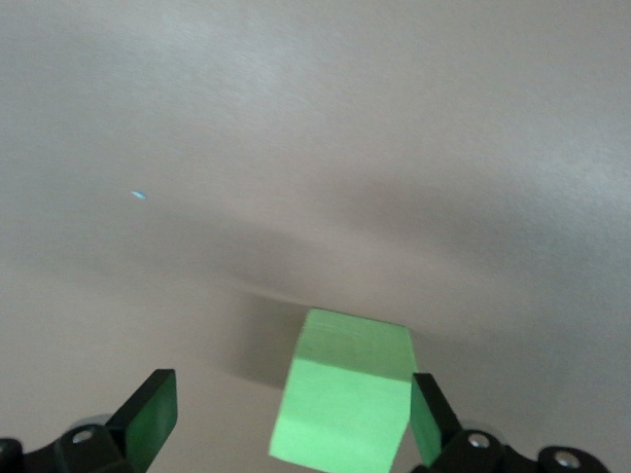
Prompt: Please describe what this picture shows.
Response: A light green block rests on a plain greyish surface, with the black gripper's fingers visible along the lower edge and a tiny pale blue speck lying farther away.

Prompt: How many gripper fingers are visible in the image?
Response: Two gripper fingers

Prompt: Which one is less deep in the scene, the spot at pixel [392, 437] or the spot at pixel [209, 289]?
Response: the spot at pixel [392, 437]

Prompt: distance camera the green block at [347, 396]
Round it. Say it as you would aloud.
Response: seven inches

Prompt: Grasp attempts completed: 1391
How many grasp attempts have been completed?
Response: 1391 grasp attempts

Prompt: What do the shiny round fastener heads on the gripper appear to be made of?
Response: They appear to be made of metal.

